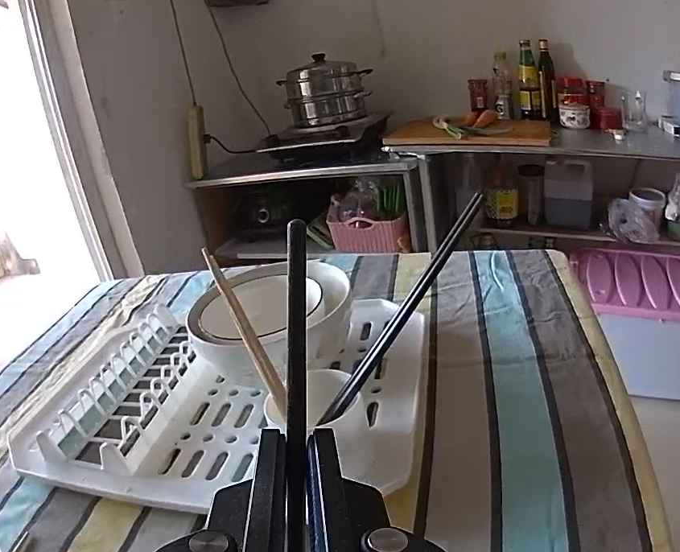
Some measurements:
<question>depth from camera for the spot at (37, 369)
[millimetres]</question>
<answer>557 mm</answer>
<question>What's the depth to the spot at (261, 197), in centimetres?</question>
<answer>160.6 cm</answer>
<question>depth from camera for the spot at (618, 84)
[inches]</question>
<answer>51.6 in</answer>
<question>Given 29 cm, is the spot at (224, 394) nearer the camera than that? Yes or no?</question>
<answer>no</answer>
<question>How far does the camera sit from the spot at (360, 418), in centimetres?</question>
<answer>31.3 cm</answer>
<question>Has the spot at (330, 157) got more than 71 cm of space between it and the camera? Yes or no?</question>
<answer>yes</answer>
